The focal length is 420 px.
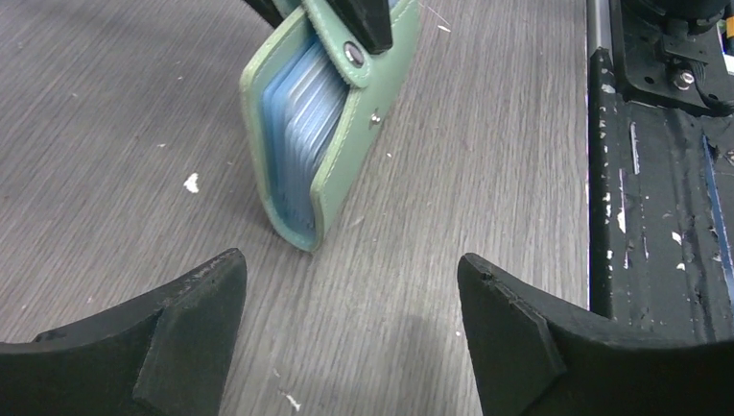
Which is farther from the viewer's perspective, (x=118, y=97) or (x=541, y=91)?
(x=541, y=91)

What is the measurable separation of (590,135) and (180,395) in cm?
24.3

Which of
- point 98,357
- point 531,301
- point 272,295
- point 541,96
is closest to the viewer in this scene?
point 98,357

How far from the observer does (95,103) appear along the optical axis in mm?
204

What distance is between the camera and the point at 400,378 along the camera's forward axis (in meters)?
0.162

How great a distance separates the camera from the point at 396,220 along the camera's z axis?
0.196 m

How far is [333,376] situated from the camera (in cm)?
15.9

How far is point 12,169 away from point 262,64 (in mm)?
144

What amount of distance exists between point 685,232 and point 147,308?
24.7cm

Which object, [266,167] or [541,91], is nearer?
[266,167]

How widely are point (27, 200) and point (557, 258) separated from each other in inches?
9.47

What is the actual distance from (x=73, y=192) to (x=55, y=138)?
0.033 m

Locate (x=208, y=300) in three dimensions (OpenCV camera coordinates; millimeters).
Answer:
(-42, 24, 109)

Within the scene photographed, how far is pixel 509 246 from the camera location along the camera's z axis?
19.8cm

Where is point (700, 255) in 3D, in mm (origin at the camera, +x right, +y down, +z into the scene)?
(167, 24, 209)

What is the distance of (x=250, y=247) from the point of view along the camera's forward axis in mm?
179

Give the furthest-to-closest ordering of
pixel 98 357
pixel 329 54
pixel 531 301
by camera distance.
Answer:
pixel 329 54 → pixel 531 301 → pixel 98 357

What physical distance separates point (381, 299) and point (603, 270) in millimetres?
110

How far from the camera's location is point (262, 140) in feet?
0.442

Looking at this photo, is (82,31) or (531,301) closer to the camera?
(531,301)

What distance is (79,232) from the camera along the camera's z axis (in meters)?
0.172

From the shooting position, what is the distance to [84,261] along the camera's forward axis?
16.6 cm

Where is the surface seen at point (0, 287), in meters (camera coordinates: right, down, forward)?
(-0.143, 0.031, 0.157)
